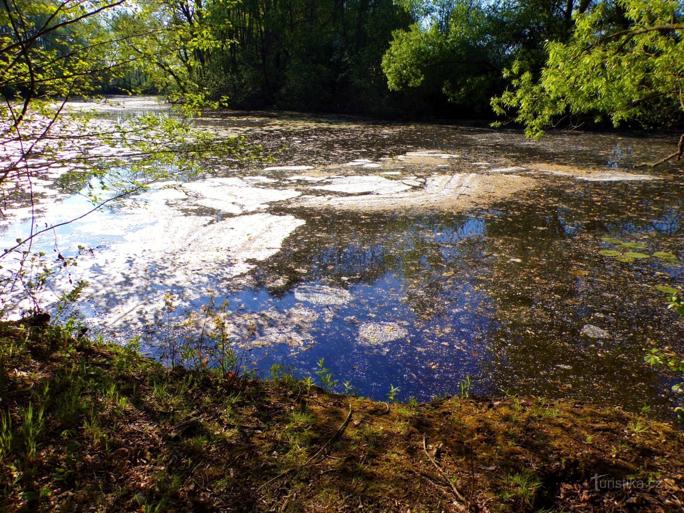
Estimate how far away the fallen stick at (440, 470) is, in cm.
189.5
